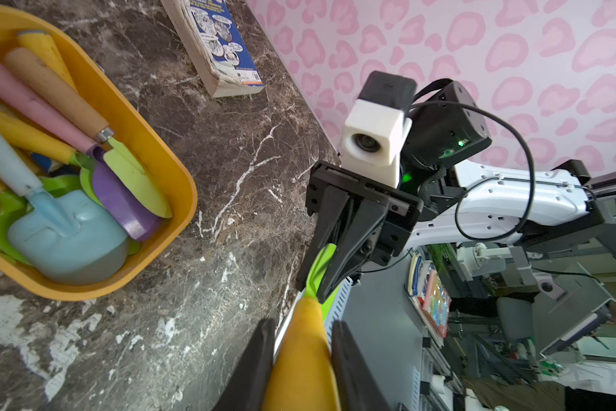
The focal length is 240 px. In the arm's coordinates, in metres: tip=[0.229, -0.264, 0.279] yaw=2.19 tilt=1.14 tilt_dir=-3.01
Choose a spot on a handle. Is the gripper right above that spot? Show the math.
Handle: pixel (302, 354)
Where the gripper would land: (134, 328)
Gap right in the picture ≈ -0.017 m (measured in the arm's xy plane; from this camera angle, the point appears right of the landing spot)
Gap up in the picture ≈ -0.004 m
Picture right, in the arm's axes = (cos(yaw), sin(yaw)) = (cos(2.19), sin(2.19)) = (-0.580, 0.814)
Picture up, in the arm's axes = (-sin(yaw), cos(yaw)) = (-0.814, -0.580)
Move = gap right * picture right + gap up * picture up = -0.017 * (-0.580, 0.814) + (-0.004) * (-0.814, -0.580) = (0.013, -0.012) m
Target = tip + move = (0.229, -0.264) + (0.013, -0.012) = (0.242, -0.276) m
Distance to move = sqrt(0.013^2 + (-0.012)^2) = 0.018 m
Lined up (within 0.02 m)? 0.018 < 0.02, so yes
